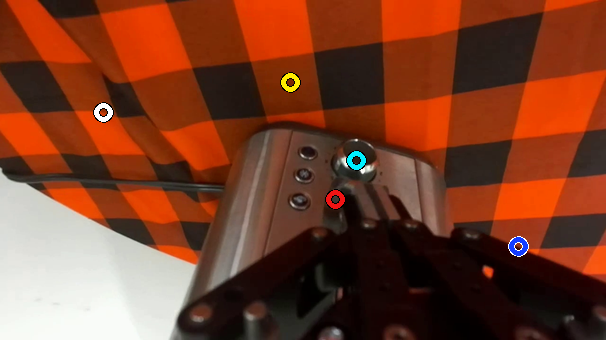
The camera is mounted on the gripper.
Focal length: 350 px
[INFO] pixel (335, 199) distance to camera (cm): 17.8
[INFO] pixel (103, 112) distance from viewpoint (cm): 25.7
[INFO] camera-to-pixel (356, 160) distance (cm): 18.6
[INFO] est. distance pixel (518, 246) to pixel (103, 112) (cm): 34.0
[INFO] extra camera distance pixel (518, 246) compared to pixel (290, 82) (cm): 7.0
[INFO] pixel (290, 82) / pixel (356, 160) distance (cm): 6.7
